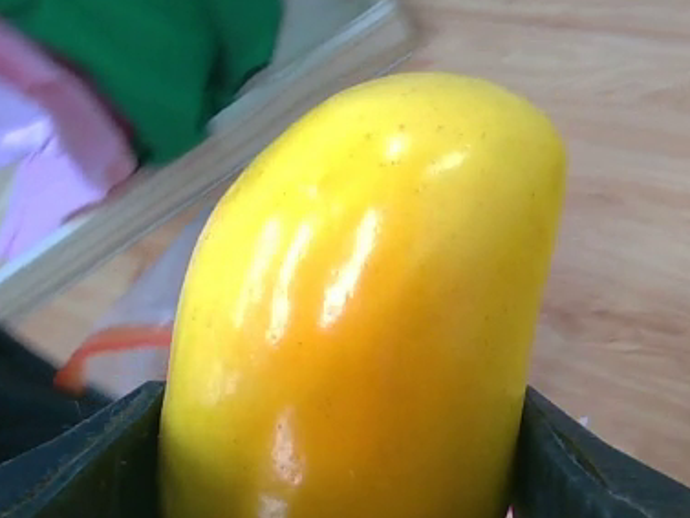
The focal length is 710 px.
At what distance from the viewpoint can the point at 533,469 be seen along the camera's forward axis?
0.393ft

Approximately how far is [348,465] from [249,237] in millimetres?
38

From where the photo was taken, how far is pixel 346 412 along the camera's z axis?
0.341 feet

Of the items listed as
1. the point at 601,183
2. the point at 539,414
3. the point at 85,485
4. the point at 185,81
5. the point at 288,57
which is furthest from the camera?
the point at 288,57

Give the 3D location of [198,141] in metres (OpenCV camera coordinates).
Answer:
(-0.115, -0.092, 0.575)

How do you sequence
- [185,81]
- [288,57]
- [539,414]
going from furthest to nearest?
[288,57] > [185,81] > [539,414]

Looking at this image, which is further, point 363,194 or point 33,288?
point 33,288

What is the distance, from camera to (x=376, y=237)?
0.103 metres

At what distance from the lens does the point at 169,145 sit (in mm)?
565

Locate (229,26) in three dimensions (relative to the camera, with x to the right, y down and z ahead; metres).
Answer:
(-0.101, -0.204, 0.646)

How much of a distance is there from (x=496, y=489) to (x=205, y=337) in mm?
56

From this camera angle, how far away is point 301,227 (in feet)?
0.347

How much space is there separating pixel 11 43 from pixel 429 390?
0.402 metres

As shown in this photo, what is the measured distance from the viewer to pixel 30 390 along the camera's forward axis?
30.9 cm

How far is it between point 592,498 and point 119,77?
0.468 metres

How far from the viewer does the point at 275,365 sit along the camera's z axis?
0.343 feet

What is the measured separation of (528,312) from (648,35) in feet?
1.537

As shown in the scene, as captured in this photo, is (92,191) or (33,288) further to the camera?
(33,288)

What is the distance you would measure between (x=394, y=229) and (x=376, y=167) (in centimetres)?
1.0

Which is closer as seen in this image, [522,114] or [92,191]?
[522,114]

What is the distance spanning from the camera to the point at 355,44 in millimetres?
571

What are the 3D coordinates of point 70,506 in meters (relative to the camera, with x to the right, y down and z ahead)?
(-0.037, 0.033, 0.095)

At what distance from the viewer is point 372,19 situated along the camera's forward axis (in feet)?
1.842
